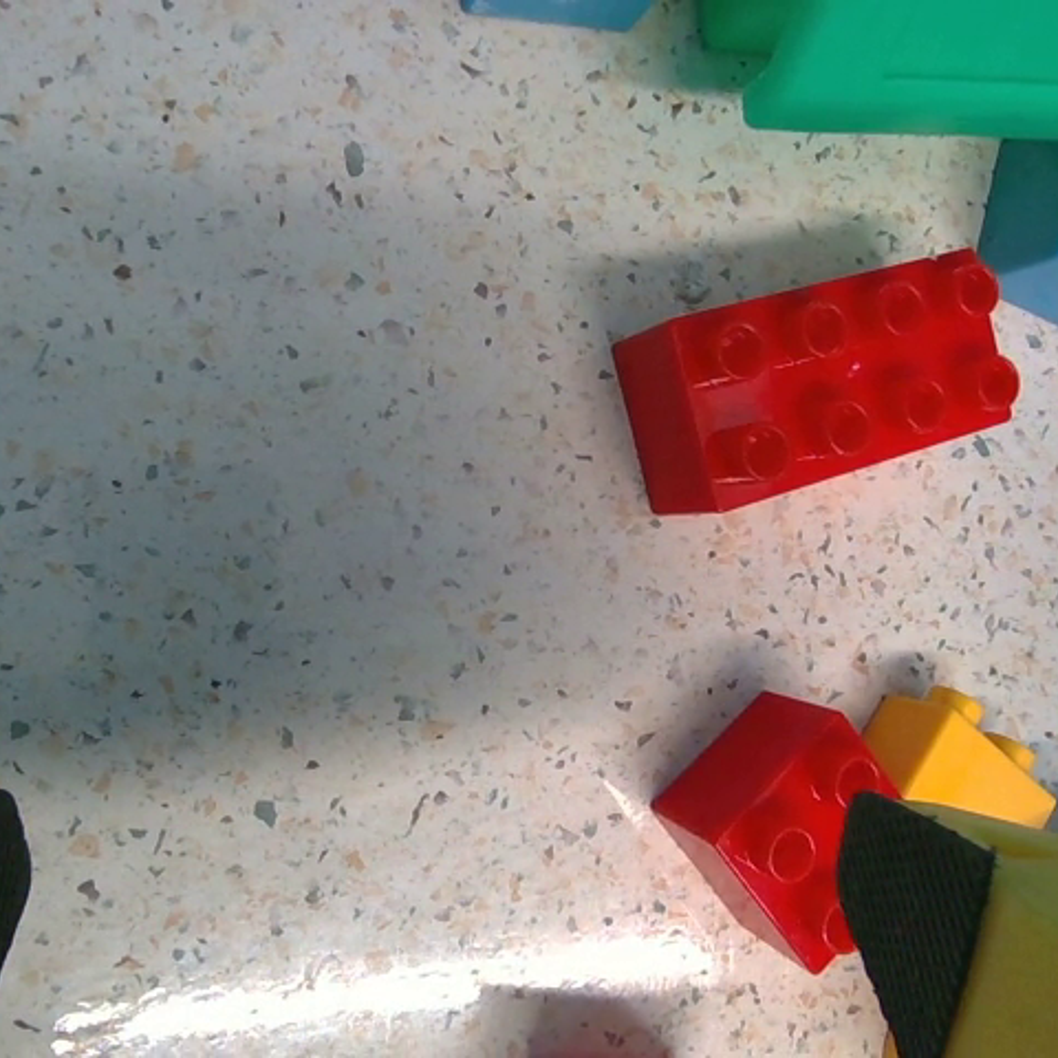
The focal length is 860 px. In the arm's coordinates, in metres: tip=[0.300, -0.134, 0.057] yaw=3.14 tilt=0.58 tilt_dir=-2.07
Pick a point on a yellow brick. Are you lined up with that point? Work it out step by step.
Yellow brick: at (929, 739)
Going straight down, the gripper lands at: (346, 750)
Error right in the picture: about 0.103 m
Error up in the picture: about -0.002 m
Picture right, in the arm's axes = (cos(yaw), sin(yaw)) = (cos(3.14), sin(3.14)) = (-1.000, 0.002)
Picture up, in the arm's axes = (-sin(yaw), cos(yaw)) = (-0.002, -1.000)
Move = error right * picture right + error up * picture up = 0.103 * (-1.000, 0.002) + (-0.002) * (-0.002, -1.000) = (-0.103, 0.002) m
New position = tip + move = (0.300, -0.134) + (-0.103, 0.002) = (0.197, -0.132) m
Length of the move = sqrt((-0.103)^2 + 0.002^2) = 0.103 m
Lined up (within 0.02 m)? 0.103 >= 0.02, so no
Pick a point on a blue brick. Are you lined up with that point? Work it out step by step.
Blue brick: at (1054, 214)
Going straight down, the gripper lands at: (346, 750)
Error right in the picture: about 0.130 m
Error up in the picture: about 0.094 m
Picture right, in the arm's axes = (cos(yaw), sin(yaw)) = (cos(3.14), sin(3.14)) = (-1.000, 0.002)
Picture up, in the arm's axes = (-sin(yaw), cos(yaw)) = (-0.002, -1.000)
Move = error right * picture right + error up * picture up = 0.130 * (-1.000, 0.002) + 0.094 * (-0.002, -1.000) = (-0.130, -0.094) m
New position = tip + move = (0.300, -0.134) + (-0.130, -0.094) = (0.170, -0.228) m
Length of the move = sqrt((-0.130)^2 + (-0.094)^2) = 0.160 m
Lined up (within 0.02 m)? 0.160 >= 0.02, so no
